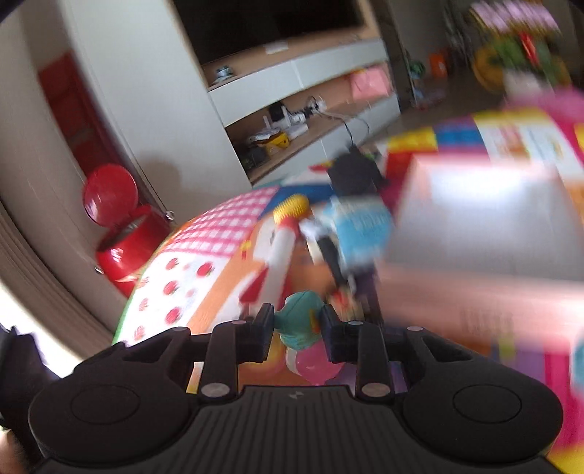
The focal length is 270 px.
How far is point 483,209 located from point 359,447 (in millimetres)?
357

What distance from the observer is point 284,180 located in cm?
53.8

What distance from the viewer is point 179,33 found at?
0.836 metres

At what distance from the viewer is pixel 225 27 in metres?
1.057

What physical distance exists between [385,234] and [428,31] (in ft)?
15.417

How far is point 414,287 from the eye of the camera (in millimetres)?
194

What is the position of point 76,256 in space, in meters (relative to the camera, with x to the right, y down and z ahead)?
(-0.795, 0.039, 0.748)

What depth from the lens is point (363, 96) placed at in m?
1.995

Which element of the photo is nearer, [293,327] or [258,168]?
[293,327]

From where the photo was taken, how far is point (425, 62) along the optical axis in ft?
9.711

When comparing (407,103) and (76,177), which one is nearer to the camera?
(76,177)

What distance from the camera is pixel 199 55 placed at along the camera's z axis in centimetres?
103.0

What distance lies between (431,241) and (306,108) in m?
1.825

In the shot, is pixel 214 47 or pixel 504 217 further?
pixel 214 47

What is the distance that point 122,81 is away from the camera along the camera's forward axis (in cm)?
77.4

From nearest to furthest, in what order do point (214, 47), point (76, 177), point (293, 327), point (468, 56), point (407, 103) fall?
point (293, 327), point (76, 177), point (214, 47), point (407, 103), point (468, 56)

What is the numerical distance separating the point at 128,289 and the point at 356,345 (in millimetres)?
734

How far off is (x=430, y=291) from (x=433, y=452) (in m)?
0.171

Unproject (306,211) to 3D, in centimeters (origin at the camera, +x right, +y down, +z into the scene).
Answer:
(1.5, -5.3, 41.6)

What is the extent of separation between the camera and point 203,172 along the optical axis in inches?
45.77

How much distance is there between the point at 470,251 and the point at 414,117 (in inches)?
85.55

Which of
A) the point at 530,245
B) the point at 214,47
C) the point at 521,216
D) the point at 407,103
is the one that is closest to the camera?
the point at 530,245

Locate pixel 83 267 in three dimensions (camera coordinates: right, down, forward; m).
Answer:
(-0.781, 0.079, 0.772)
